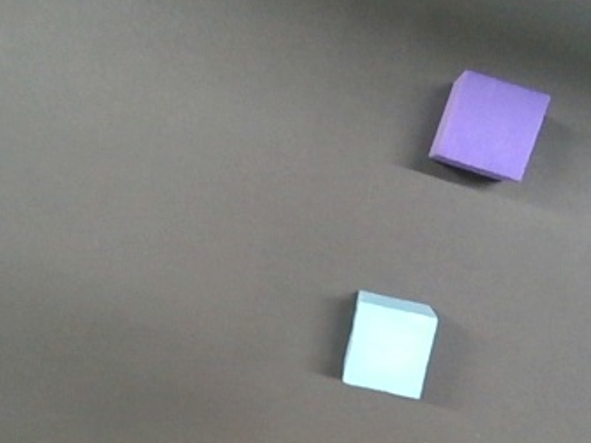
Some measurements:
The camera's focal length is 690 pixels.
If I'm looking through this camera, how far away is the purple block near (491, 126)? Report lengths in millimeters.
roughly 467 mm

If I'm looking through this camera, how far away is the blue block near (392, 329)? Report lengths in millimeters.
roughly 499 mm

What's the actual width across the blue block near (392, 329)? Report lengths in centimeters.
roughly 5.9 cm

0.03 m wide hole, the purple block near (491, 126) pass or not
no

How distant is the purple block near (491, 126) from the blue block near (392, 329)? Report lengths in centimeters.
roughly 15.7 cm

